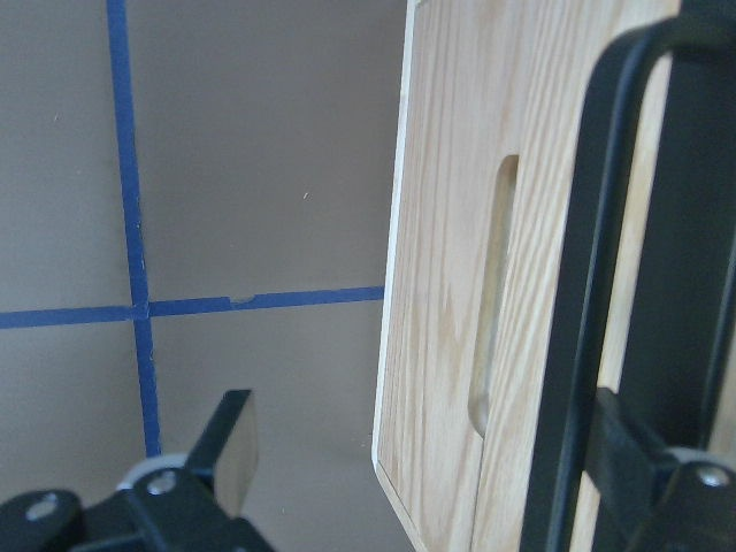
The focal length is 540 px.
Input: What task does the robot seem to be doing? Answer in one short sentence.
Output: It seems to be reaching for a black handle on a wooden piece, perhaps to open or move it.
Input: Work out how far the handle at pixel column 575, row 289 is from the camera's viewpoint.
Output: Around 126 millimetres.
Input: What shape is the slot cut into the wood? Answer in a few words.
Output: Long and narrow with rounded ends
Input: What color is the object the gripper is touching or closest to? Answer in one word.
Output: Black
